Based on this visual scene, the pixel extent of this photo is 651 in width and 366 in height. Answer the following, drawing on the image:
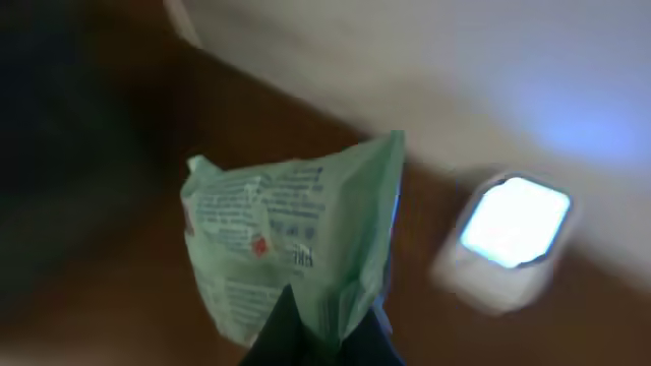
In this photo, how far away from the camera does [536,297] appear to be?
37.8 cm

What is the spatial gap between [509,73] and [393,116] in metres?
0.19

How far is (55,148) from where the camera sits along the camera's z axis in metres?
0.39

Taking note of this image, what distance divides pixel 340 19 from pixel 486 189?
0.30 meters

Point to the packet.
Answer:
[290, 240]

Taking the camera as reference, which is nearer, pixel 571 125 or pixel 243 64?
pixel 571 125

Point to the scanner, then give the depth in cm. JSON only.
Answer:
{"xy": [511, 226], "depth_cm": 35.4}

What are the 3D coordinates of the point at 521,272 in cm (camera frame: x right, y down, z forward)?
(20.2, 9.3, 33.3)

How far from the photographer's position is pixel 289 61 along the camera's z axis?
0.61 m

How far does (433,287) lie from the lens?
1.303 ft

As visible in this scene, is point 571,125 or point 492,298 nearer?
point 571,125

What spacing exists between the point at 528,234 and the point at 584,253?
126 millimetres

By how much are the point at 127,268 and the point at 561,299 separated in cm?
54.8

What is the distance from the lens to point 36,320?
1.365 ft

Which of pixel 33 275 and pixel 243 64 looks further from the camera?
pixel 243 64

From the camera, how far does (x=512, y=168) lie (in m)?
0.41

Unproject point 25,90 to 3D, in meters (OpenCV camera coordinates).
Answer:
(-0.308, -0.094, 0.339)

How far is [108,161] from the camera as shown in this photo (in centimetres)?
45.5

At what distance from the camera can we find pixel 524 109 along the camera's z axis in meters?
0.35
